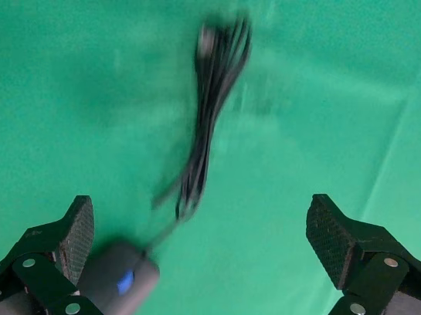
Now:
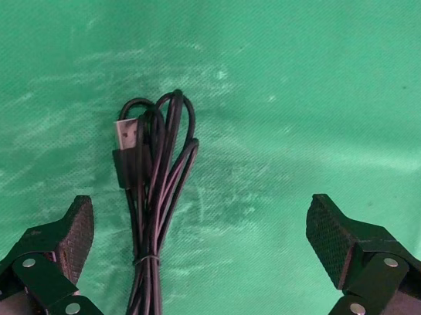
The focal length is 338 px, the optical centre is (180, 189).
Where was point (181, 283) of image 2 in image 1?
[213, 180]
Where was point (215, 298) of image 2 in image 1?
[233, 193]
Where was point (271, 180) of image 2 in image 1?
[280, 116]
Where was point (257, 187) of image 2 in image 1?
[270, 120]
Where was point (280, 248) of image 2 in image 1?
[280, 164]
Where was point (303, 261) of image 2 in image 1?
[295, 176]
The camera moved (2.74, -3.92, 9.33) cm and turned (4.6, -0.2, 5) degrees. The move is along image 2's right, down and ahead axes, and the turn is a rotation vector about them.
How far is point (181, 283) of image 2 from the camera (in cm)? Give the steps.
In image 1: (213, 180)
Lens distortion: small
Corrected for the turn = (213, 180) rotated by (-4.6, 0.2, -5) degrees = (214, 204)
Shift in y = 204 - 283 = -79 px
Pixels from centre = 204 - 189 = 15 px
Depth = (focal length * move down - pixels from centre * move ahead) / shift = (338 * (-3.92) - 15 * 9.33) / (-79) = (-1324.96 - 139.95) / (-79) = -1464.91 / (-79) = 18.5 cm
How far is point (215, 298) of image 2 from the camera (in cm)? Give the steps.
In image 1: (233, 193)
Lens distortion: small
Corrected for the turn = (233, 193) rotated by (-4.6, 0.2, -5) degrees = (236, 215)
Shift in y = 215 - 298 = -83 px
Pixels from centre = 215 - 189 = 26 px
Depth = (focal length * move down - pixels from centre * move ahead) / shift = (338 * (-3.92) - 26 * 9.33) / (-83) = (-1324.96 - 242.58) / (-83) = -1567.54 / (-83) = 18.9 cm
